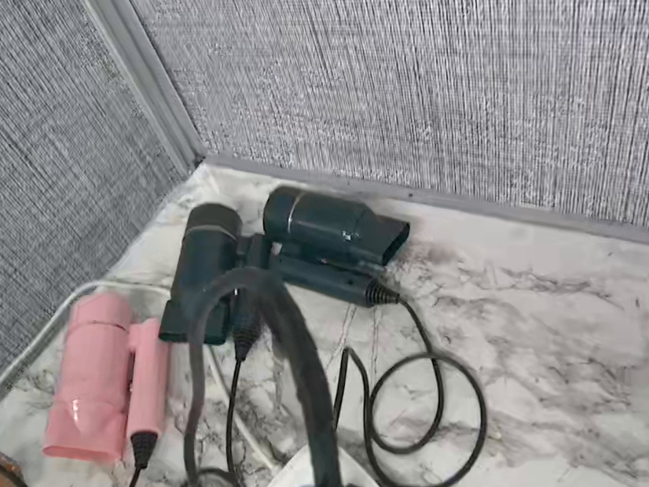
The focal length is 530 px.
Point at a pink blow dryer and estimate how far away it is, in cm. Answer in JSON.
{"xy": [103, 413], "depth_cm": 50.7}
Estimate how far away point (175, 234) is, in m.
0.73
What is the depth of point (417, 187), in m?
0.68
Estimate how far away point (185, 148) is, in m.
0.86
